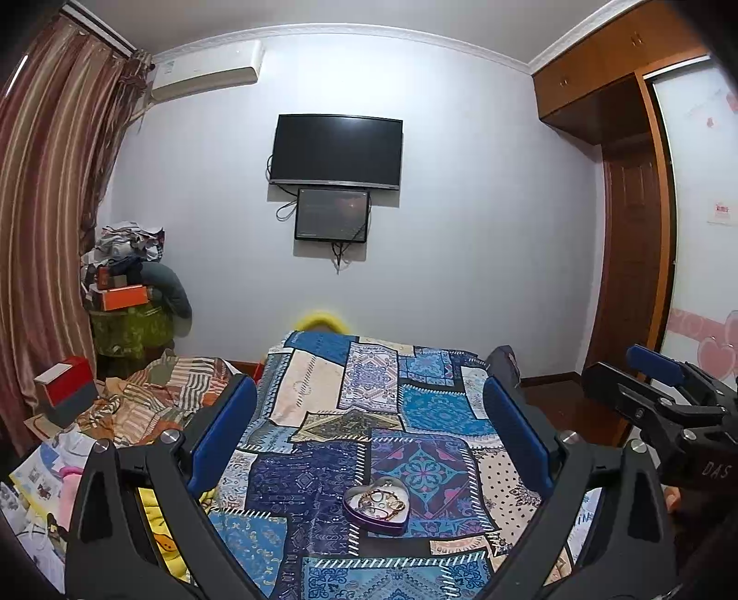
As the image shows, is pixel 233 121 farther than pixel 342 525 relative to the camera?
Yes

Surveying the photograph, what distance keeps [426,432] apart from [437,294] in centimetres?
120.8

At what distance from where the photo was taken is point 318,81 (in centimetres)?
139.5

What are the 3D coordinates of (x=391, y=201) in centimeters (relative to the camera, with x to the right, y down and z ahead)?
(12.5, -56.0, 158.0)

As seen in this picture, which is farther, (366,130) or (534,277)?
(534,277)

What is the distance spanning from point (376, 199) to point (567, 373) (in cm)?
208.4

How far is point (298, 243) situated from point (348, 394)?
41.45 inches

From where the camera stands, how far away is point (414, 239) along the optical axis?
1631 millimetres

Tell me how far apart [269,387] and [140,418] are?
44.9 cm

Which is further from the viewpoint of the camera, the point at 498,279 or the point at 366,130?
the point at 498,279

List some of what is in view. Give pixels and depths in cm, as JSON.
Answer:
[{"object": "heart-shaped tin", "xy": [376, 506], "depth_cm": 33.0}, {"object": "bed", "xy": [415, 402], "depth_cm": 79.4}]

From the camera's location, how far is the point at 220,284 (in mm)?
1573

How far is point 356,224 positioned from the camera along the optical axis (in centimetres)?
151.2

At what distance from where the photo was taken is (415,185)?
157.4 cm

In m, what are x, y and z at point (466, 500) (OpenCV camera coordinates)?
(0.162, 0.342, 0.367)

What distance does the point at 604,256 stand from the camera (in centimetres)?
165.9

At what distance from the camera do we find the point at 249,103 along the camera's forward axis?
1384 mm

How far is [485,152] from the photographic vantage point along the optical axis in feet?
5.13
